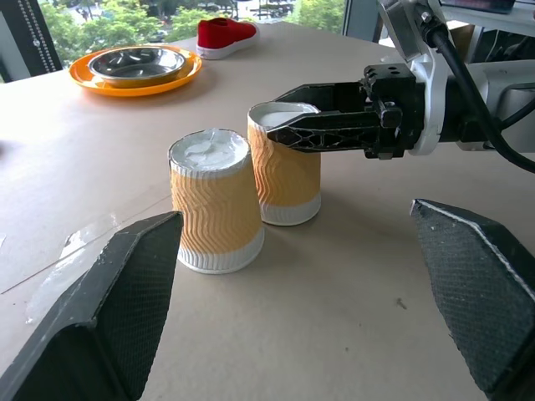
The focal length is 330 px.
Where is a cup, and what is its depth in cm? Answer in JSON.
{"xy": [211, 163], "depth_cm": 21.1}
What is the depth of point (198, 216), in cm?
22.2
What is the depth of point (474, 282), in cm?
7.1
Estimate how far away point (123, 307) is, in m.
0.064
